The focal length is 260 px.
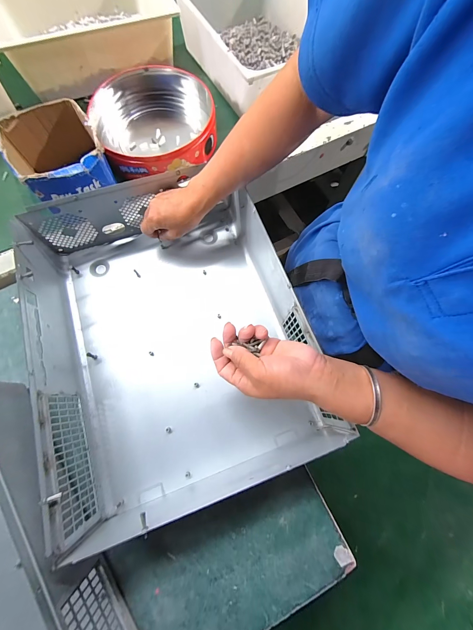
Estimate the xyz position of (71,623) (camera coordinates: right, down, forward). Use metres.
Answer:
(-0.161, 0.301, 0.254)

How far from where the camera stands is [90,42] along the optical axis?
492 mm

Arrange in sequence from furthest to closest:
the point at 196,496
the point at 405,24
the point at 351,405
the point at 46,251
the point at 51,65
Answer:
the point at 51,65 > the point at 46,251 > the point at 196,496 > the point at 351,405 > the point at 405,24

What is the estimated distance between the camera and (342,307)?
0.321 metres

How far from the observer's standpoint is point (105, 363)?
40.1 centimetres

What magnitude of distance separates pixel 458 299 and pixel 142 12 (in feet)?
3.380

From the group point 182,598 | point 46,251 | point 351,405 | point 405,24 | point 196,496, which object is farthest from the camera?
point 46,251

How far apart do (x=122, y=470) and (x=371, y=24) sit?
0.508m

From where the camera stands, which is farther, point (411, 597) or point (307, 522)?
point (411, 597)

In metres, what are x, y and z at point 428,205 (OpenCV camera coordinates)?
(0.118, -0.067, 0.157)

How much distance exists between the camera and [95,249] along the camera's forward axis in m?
0.462

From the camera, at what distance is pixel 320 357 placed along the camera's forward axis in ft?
0.869

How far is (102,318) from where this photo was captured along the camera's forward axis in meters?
0.424

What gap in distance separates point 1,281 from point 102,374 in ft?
0.839

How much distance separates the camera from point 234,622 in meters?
0.321

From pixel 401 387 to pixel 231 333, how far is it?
18.1 centimetres

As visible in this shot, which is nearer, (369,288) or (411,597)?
(369,288)

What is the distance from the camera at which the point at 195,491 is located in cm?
31.8

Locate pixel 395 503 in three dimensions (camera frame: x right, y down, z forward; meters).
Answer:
(0.663, 0.785, 1.082)

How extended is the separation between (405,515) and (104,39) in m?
1.752

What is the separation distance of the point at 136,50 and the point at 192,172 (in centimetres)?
39.6

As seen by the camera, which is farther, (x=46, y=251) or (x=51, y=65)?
(x=51, y=65)

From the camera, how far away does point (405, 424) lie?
24.1 cm
